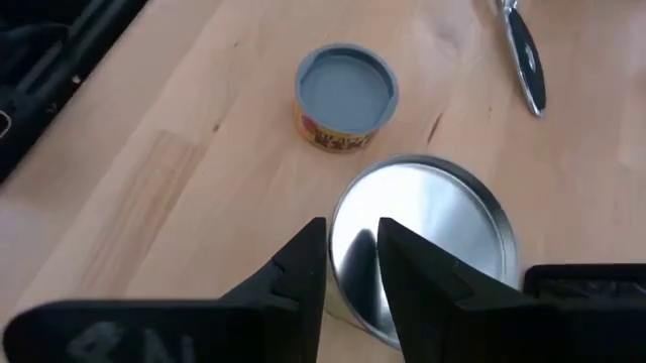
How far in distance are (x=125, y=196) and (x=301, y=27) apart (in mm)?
173

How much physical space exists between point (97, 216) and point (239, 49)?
0.14 m

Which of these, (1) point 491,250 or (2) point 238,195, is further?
(2) point 238,195

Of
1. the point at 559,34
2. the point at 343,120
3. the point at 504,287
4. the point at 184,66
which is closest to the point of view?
the point at 504,287

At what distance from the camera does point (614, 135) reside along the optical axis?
0.26 meters

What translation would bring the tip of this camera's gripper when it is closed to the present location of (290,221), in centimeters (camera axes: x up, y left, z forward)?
(-0.7, 3.1, 9.6)

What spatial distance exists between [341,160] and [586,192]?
0.19m

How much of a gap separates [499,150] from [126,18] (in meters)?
0.29

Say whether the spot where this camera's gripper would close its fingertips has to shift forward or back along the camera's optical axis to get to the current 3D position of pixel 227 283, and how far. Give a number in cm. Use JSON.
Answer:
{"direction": "forward", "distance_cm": 8.1}

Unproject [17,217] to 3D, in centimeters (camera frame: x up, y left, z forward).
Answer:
(-2.1, 17.5, 18.6)

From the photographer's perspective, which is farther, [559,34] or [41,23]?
[559,34]

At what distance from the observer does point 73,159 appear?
200 millimetres

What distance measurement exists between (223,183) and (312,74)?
0.09 meters

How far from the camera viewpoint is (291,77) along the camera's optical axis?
0.24 m

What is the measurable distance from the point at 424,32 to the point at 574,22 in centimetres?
14.9

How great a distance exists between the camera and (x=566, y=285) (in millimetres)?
183

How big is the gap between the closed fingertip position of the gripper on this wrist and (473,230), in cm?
4.4

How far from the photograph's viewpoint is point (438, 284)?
6.3 cm

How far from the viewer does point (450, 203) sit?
11.9 centimetres

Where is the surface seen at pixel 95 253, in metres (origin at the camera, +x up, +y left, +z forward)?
(-0.042, 0.130, 0.185)

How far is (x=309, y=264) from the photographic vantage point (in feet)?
0.23

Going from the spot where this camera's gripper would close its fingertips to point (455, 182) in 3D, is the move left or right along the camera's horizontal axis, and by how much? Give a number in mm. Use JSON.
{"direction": "right", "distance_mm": 39}

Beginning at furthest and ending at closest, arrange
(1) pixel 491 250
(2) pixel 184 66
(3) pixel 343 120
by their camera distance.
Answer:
(2) pixel 184 66 > (3) pixel 343 120 > (1) pixel 491 250

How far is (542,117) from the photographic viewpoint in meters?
0.26

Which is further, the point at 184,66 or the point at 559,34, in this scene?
the point at 559,34

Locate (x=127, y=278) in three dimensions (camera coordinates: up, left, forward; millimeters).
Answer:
(-56, 110, 184)

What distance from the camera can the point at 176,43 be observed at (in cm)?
23.4
